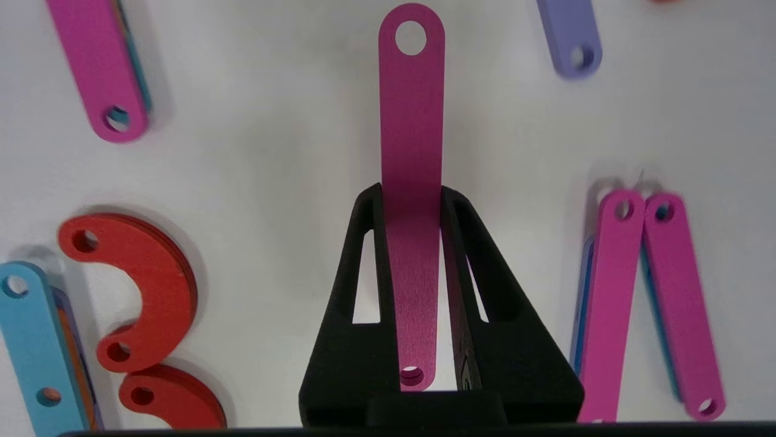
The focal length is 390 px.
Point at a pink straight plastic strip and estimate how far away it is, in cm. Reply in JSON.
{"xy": [410, 73], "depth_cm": 10.9}
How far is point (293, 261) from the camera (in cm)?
17.4
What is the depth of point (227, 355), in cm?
18.1
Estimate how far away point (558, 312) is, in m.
0.19
